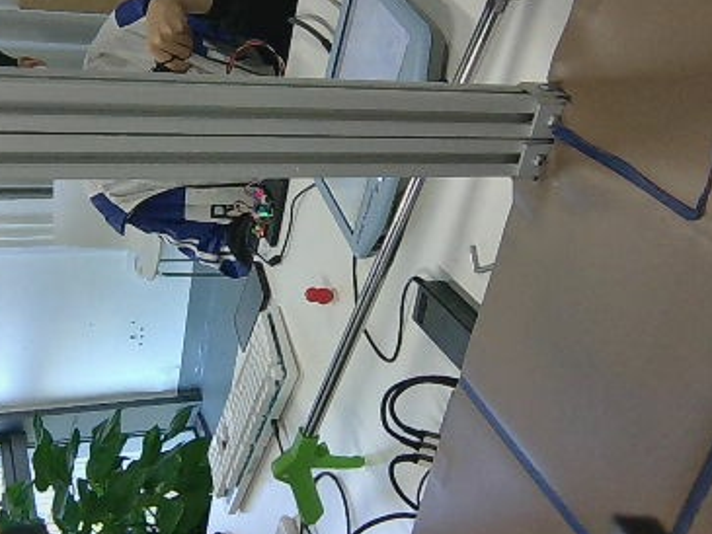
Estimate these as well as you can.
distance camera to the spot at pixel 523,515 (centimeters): 73
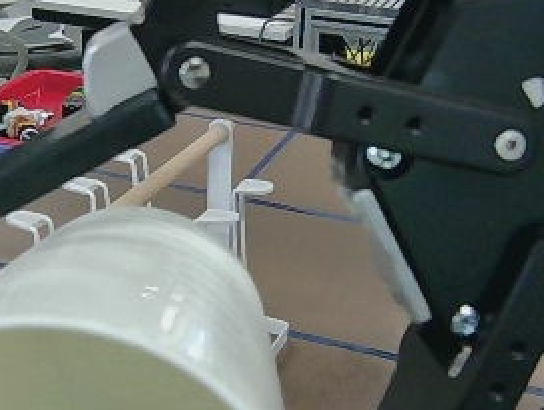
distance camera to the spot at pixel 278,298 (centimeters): 83
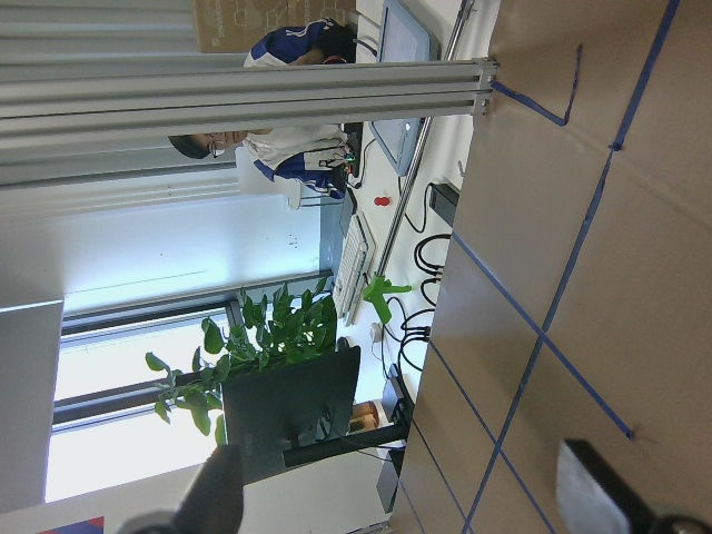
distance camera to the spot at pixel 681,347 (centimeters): 47
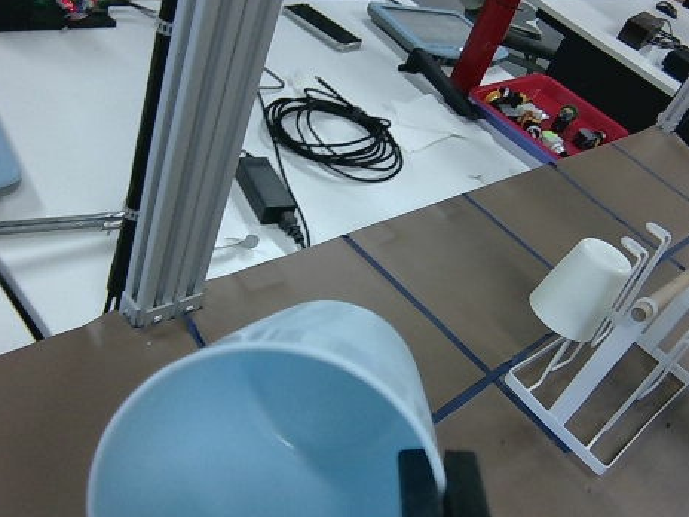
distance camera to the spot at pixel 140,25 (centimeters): 117
